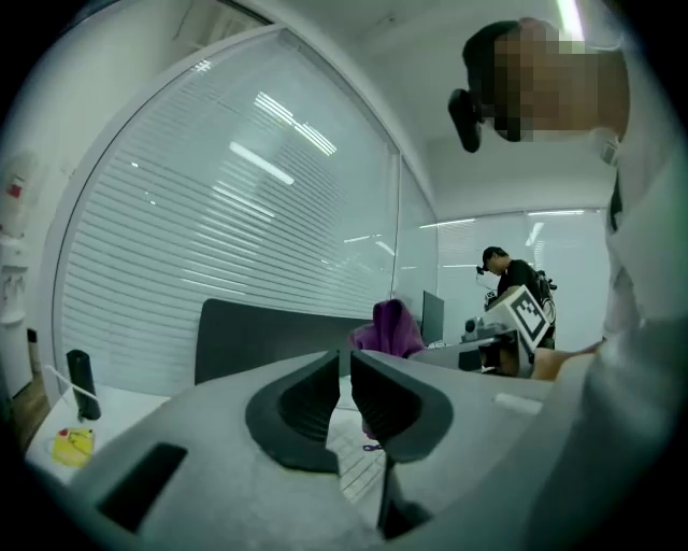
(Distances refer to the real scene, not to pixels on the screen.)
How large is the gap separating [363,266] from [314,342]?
16.70 inches

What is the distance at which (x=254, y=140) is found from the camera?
0.379 m

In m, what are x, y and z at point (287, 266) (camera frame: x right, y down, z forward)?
(-0.180, -0.022, 0.490)

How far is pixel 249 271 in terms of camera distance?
0.405 metres

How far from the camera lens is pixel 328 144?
61.6 centimetres

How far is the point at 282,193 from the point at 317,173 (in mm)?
193

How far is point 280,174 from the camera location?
0.458 m

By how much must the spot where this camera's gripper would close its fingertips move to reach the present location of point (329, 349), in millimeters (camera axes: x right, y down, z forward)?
(-62, 206, 413)

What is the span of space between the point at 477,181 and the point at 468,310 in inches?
72.24

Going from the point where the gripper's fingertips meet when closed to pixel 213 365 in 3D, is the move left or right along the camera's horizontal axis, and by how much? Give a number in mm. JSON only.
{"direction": "left", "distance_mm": 301}

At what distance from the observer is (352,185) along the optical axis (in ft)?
2.389

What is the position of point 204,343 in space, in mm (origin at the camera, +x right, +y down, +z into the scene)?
(-301, 151, 268)

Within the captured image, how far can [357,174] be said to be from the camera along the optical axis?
0.765 metres

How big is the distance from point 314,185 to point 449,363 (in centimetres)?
64.0

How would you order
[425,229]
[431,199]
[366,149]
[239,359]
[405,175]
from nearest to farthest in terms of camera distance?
[239,359] < [366,149] < [405,175] < [425,229] < [431,199]

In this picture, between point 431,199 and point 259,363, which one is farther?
point 431,199

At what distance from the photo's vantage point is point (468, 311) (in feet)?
5.419

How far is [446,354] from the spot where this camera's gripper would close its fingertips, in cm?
9.4

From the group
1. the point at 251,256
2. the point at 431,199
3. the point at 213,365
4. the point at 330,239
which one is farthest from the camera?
the point at 431,199

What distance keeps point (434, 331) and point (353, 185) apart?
114.6 centimetres

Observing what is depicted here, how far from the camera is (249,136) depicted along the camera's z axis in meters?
0.366

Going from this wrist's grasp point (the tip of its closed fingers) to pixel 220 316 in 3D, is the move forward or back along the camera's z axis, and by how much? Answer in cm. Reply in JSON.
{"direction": "forward", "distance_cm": 18.8}

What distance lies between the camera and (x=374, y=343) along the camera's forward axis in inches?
6.41

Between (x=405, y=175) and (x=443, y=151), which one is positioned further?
(x=443, y=151)

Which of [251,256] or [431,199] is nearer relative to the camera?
[251,256]

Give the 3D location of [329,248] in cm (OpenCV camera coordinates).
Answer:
(-6.0, -9.8, 61.9)

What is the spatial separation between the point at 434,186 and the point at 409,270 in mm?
1867
